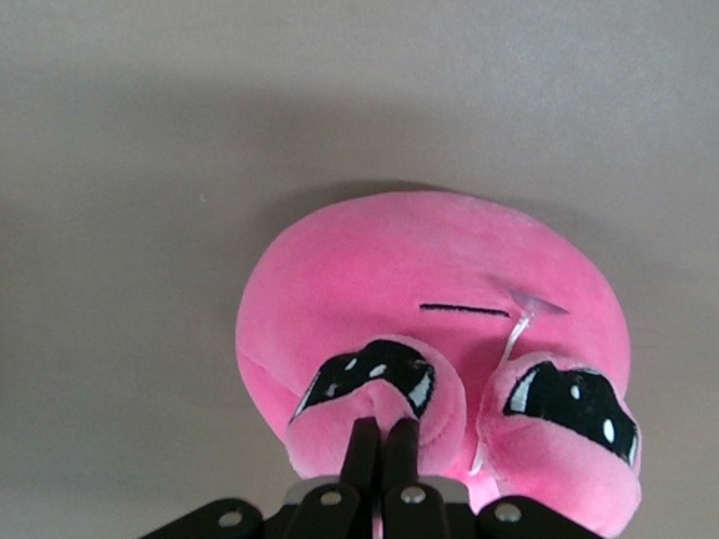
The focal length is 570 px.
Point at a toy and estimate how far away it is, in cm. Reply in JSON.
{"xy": [441, 310], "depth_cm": 21.5}
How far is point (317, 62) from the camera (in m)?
0.311
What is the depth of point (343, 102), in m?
0.317
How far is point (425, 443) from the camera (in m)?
0.163
